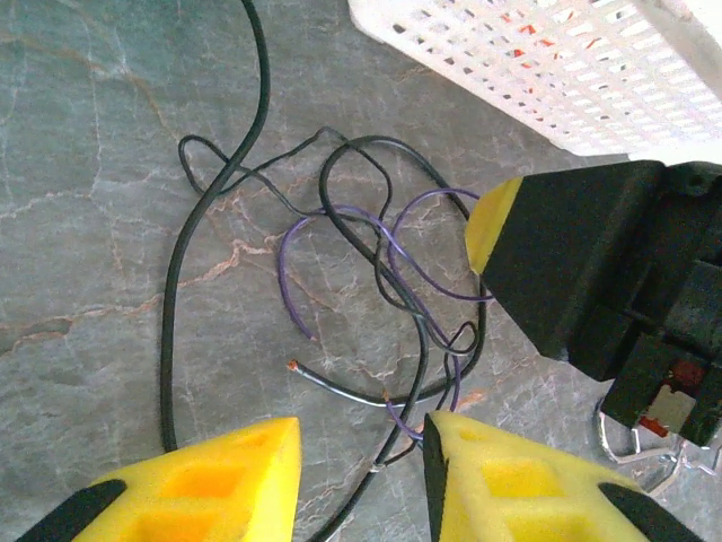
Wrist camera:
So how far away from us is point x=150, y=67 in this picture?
Approx. 144 mm.
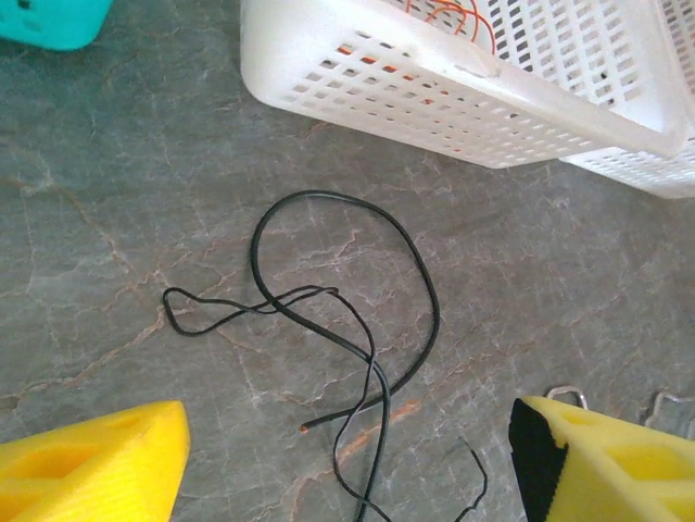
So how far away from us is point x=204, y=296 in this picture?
Approx. 184 mm.
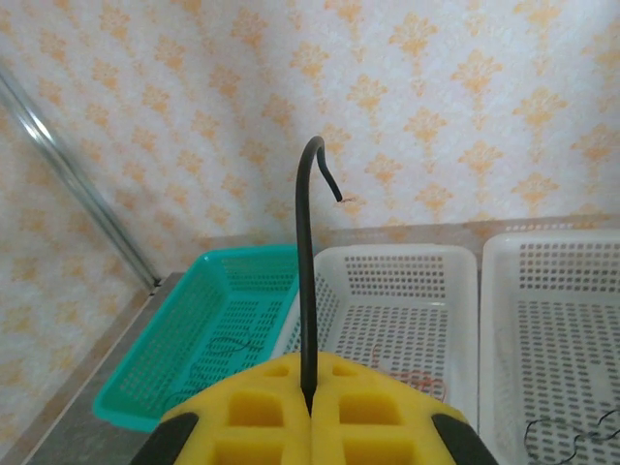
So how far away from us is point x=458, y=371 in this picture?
Approx. 493 mm.
